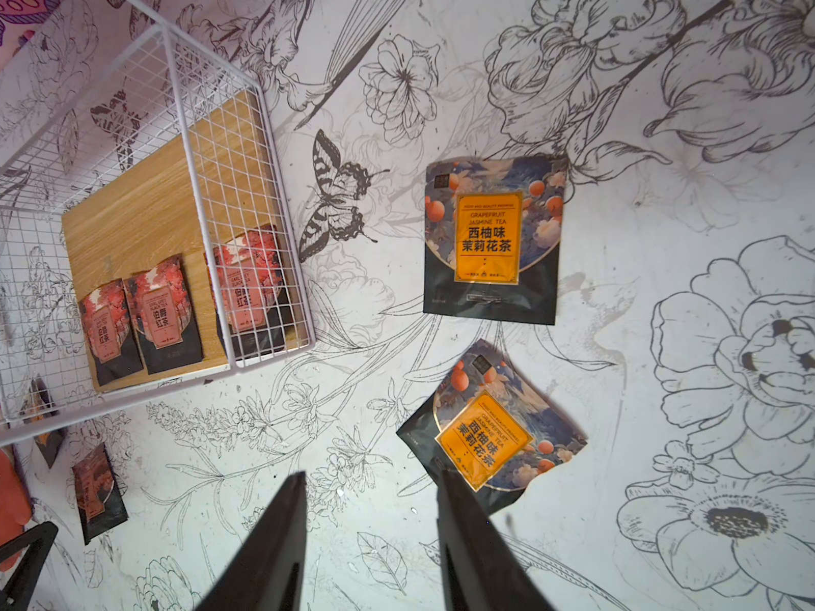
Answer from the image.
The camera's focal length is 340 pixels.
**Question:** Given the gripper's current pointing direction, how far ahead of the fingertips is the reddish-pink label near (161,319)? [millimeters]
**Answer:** approximately 211 mm

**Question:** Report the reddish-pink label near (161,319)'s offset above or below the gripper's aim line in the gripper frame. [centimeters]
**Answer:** 6.9 cm down

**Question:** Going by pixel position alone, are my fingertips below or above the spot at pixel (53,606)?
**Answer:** above

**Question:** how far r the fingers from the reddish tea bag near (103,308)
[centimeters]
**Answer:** approximately 38.0 cm

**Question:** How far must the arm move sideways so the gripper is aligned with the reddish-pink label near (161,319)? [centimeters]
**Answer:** 19.6 cm left

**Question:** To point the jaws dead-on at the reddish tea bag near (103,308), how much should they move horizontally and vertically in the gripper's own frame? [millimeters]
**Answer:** 278 mm left and 78 mm down

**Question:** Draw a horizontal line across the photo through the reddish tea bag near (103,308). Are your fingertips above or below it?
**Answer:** below

